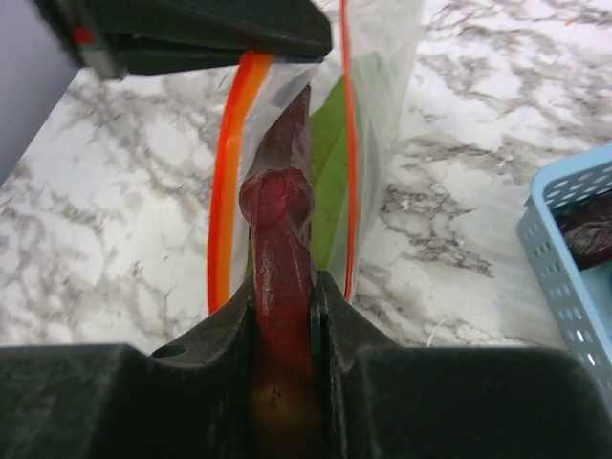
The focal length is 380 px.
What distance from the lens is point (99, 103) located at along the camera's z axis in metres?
0.473

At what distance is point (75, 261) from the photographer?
41.8 cm

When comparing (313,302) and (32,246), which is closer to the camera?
(313,302)

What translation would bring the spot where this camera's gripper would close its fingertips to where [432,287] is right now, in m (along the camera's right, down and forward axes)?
(0.110, 0.028, 0.161)

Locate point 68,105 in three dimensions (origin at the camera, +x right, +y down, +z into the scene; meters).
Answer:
(-0.315, -0.165, 0.489)

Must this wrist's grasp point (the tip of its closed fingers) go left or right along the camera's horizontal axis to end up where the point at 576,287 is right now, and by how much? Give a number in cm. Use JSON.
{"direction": "right", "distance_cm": 15.9}

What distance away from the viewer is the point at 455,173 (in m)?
0.329

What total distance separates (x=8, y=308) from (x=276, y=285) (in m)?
0.473

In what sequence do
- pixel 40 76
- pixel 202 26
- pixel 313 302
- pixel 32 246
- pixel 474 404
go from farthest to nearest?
pixel 40 76 → pixel 32 246 → pixel 202 26 → pixel 313 302 → pixel 474 404

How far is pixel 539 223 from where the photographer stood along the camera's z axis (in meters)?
0.238

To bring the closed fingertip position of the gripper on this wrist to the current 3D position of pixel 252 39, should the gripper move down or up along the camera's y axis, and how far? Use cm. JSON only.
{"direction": "up", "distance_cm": 8.7}

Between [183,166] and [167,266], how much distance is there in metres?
0.110

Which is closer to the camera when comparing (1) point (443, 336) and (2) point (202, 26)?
(2) point (202, 26)

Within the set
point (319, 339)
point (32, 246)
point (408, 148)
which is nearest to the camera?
point (319, 339)

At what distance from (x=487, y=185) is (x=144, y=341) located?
1.147 ft

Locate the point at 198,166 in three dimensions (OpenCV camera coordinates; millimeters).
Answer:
(-118, -69, 405)

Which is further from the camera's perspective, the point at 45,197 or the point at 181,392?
the point at 45,197

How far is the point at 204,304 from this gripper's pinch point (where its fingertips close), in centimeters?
23.8

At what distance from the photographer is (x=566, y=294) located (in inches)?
9.15

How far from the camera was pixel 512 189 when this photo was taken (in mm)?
312

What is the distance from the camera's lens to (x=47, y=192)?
458mm

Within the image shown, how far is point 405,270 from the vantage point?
1.047ft

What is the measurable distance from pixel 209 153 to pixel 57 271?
0.721ft

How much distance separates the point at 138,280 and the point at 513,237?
0.356m

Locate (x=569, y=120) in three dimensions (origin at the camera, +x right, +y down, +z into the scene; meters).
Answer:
(0.221, -0.093, 0.314)

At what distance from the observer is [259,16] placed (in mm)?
135

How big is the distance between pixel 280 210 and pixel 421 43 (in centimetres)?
33.9
